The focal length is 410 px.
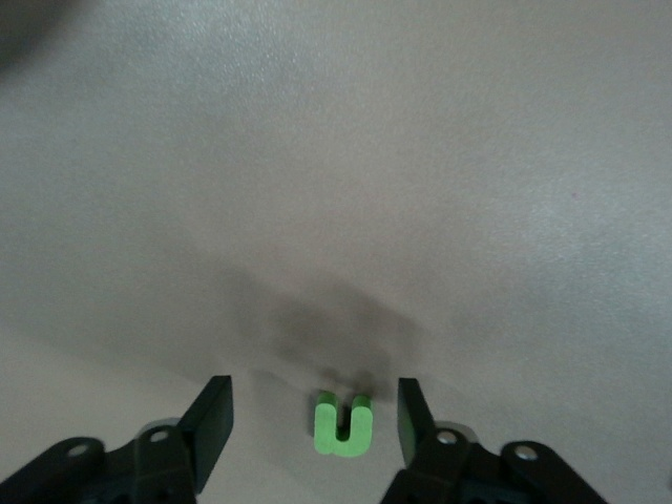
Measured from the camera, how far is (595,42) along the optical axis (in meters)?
0.13

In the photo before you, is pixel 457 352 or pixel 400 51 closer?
pixel 400 51

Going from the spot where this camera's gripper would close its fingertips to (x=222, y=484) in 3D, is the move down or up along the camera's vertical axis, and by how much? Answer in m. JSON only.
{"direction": "down", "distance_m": 0.040}

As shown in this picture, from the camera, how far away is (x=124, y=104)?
145 millimetres

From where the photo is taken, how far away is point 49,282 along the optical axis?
16.5 cm

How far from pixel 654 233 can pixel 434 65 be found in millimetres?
95

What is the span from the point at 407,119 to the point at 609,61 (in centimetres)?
6.5

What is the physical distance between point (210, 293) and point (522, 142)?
126mm

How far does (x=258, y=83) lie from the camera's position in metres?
0.14

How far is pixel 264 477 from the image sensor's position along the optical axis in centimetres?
17.7

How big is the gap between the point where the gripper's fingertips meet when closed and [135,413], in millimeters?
79

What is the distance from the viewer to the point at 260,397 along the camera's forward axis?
0.17 m

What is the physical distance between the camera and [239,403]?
170 millimetres

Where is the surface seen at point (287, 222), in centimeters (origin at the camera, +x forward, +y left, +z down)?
(15.0, 1.9, -1.3)

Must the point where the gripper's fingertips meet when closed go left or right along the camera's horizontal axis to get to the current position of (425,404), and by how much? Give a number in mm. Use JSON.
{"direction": "right", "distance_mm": 39}

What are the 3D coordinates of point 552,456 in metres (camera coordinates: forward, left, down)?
(0.103, -0.054, 0.051)

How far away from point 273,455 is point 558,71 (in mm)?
181

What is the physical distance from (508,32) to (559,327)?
0.10 m

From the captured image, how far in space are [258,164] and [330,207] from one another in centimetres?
3.0

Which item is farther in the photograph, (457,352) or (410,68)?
(457,352)

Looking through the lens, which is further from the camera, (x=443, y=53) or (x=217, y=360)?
(x=217, y=360)

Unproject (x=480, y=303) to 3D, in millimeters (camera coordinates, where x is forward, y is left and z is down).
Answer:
(150, -52, 18)

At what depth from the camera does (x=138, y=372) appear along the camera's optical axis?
171mm

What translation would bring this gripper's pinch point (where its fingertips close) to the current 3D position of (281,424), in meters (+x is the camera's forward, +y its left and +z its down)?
(0.006, 0.014, 0.008)

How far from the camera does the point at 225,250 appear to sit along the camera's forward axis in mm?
155
